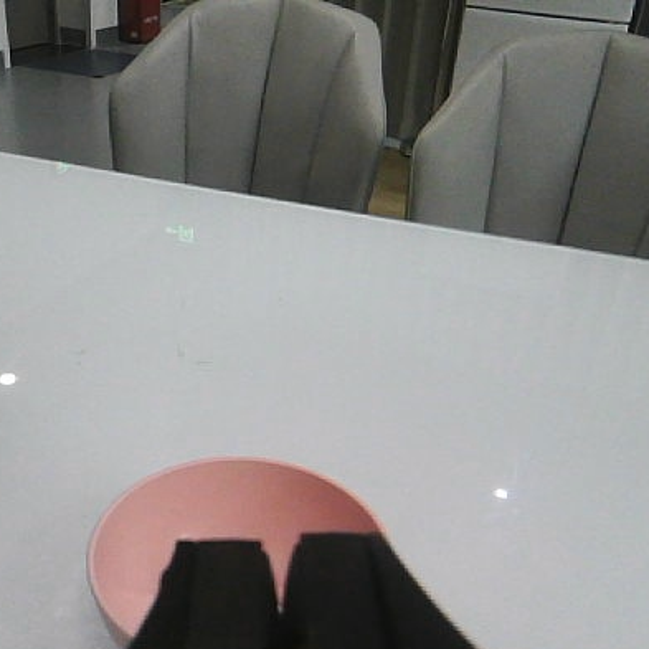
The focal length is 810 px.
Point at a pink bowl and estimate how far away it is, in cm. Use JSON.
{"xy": [271, 502], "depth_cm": 42.8}
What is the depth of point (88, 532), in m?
0.452
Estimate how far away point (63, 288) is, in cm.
72.4
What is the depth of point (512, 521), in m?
0.483
